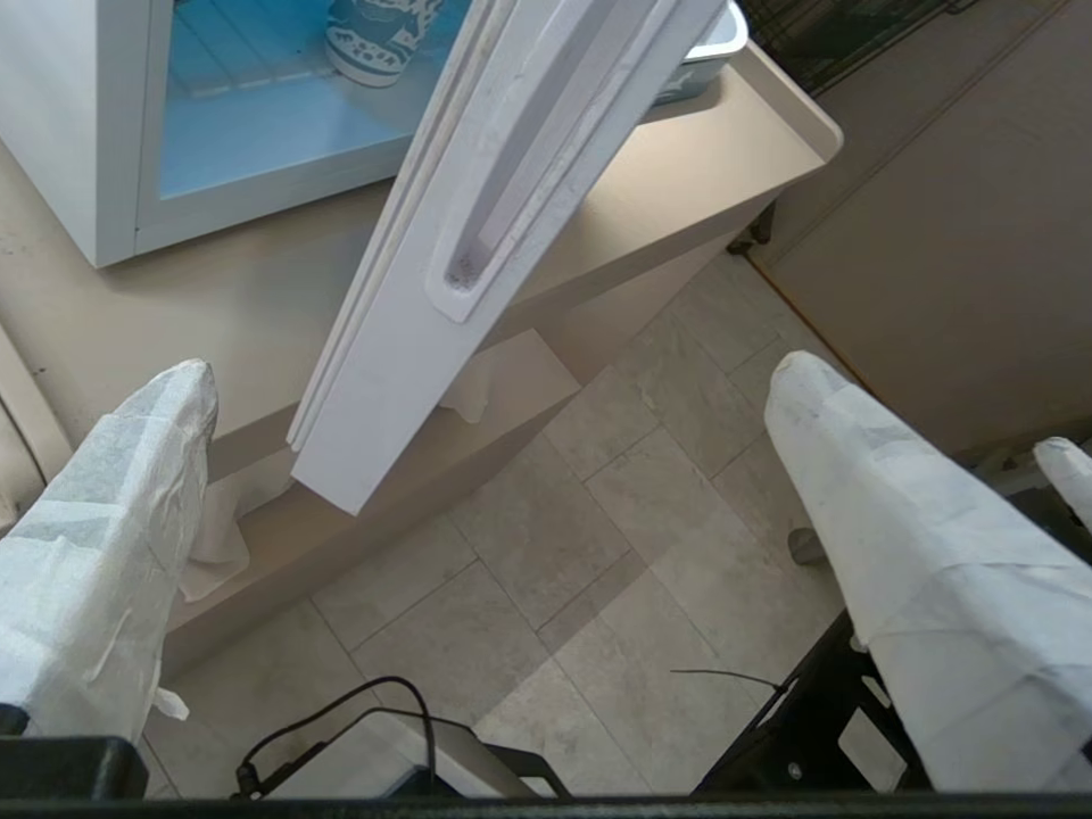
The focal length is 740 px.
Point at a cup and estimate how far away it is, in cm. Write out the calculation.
Location: (385, 47)
Opposite edges: (325, 43), (419, 43)
Span in pixels = 419 - 325 = 94 px
Actual span ≈ 5.8 cm
Distance from the camera = focal length · actual span / span in pixels = 740 · 5.8 / 94 = 45.7 cm
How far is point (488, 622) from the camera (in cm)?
146.2
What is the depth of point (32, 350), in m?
0.376
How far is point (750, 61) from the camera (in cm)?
83.0
